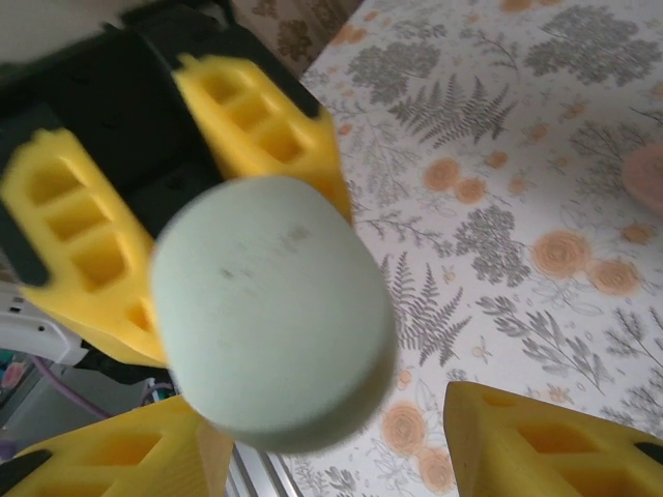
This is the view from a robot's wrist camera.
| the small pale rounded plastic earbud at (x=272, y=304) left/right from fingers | left by 1.1 centimeters |
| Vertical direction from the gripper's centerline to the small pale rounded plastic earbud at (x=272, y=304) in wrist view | up |
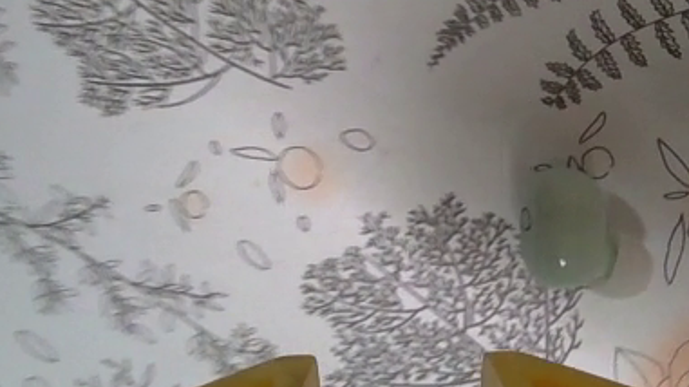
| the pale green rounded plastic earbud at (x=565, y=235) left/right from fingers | right by 2.9 centimeters |
